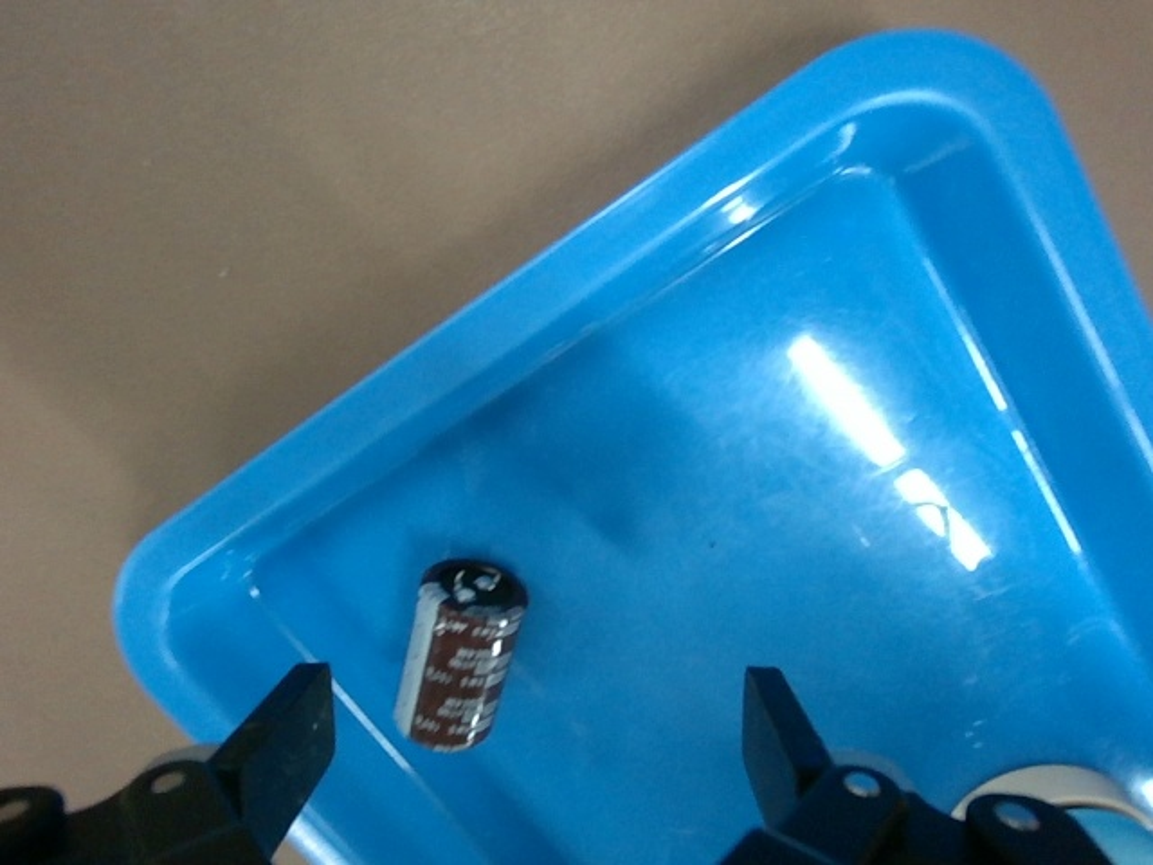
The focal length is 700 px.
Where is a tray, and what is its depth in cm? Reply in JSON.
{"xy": [806, 415], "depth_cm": 19.0}
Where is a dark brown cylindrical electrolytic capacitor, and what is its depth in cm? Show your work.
Pixel: (471, 602)
Opposite edges: (429, 747), (482, 562)
Apparent size = √((482 − 429)² + (747 − 562)²) = 192 px
Actual size ≈ 5.2 cm
Depth = focal length × actual size / apparent size = 700 × 5.2 / 192 = 19.0 cm
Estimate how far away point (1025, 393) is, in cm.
18.0
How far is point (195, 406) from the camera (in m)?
0.199
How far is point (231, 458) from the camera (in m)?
0.203
